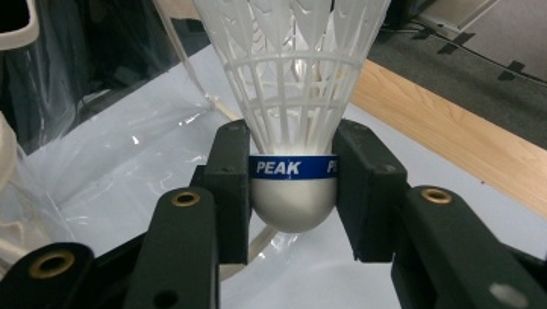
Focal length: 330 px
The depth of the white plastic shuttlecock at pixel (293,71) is 8.3 centimetres.
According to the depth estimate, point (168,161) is 38.2 centimetres from the camera.
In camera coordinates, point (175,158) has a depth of 38.5 centimetres.
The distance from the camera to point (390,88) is 45.2 centimetres.
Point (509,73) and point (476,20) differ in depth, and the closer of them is point (509,73).
